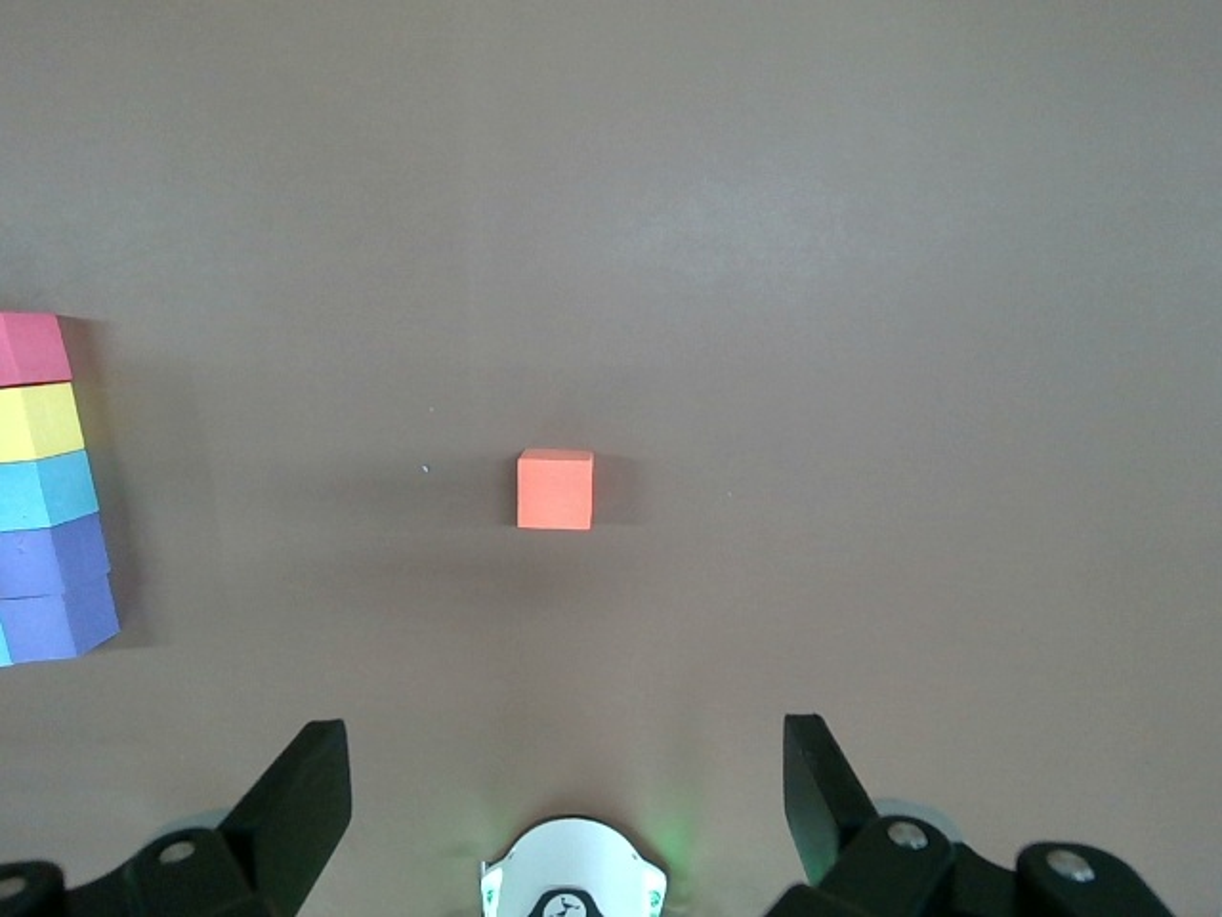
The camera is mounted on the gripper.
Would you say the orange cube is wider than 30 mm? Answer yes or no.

Yes

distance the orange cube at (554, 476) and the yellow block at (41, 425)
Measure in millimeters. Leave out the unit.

449

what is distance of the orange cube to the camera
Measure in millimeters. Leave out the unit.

625

